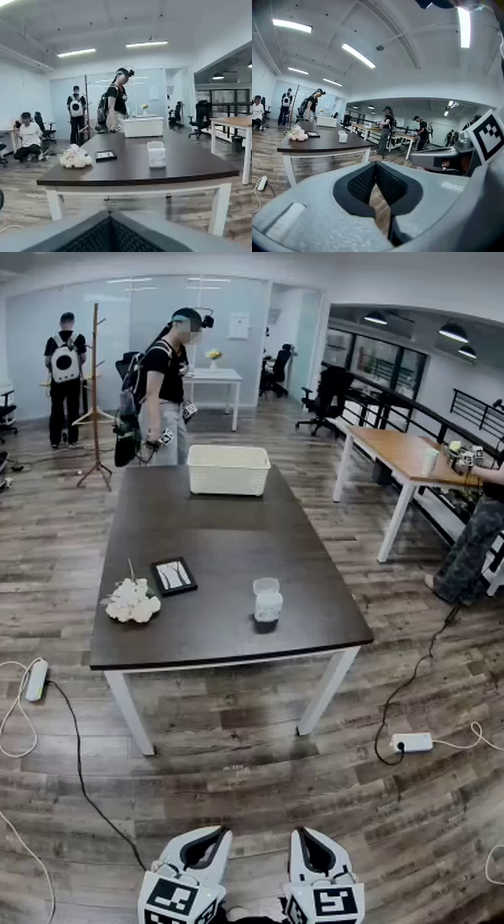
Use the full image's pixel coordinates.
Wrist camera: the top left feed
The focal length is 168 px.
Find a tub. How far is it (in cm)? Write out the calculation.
Pixel: (148, 127)
Endpoints: (123, 126), (163, 126)
Span in pixels = 163 − 123 = 40 px
Actual span ≈ 33.8 cm
Depth = focal length × actual span ÷ span in pixels = 168 × 33.8 ÷ 40 = 142.0 cm
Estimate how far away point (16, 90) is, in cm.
458.4
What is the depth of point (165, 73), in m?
5.355
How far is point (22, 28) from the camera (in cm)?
409.3
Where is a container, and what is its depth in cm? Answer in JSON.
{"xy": [157, 153], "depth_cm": 68.2}
